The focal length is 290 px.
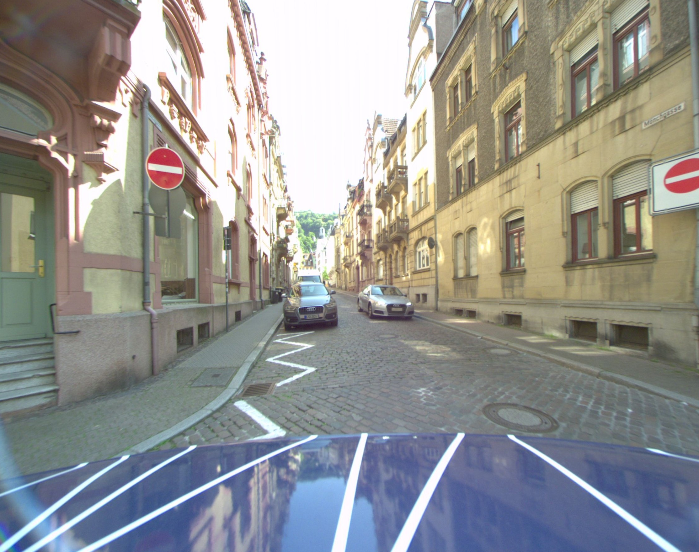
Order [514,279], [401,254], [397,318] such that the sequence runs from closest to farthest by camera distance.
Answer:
[514,279] < [397,318] < [401,254]

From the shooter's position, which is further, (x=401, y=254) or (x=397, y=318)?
(x=401, y=254)

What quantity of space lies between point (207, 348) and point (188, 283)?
1.98m

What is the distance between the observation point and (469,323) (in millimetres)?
10267

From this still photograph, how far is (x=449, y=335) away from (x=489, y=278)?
2.82m

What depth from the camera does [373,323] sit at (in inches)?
435

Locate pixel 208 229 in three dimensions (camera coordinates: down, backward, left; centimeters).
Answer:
(-127, -828, 387)

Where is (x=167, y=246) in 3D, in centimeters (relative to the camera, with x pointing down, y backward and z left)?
(-44, -461, 278)

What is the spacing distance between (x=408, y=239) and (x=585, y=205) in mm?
11801

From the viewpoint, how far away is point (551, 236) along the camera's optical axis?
7.22 meters

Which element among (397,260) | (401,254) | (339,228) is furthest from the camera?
(339,228)

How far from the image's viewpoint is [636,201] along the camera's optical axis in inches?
205

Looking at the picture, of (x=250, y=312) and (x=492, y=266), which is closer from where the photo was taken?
(x=492, y=266)

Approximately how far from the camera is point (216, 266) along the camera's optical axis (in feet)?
29.3

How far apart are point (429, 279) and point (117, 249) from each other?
42.8 ft

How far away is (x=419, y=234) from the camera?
52.8 feet

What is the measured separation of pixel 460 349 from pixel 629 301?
3.42 meters

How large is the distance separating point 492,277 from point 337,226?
48259 millimetres

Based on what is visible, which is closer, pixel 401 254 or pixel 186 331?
pixel 186 331

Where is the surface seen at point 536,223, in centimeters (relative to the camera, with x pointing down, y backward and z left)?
(-146, -775, -525)

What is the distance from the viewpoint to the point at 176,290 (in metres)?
9.01

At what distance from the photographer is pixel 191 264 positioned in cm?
825

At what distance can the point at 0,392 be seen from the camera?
3617mm
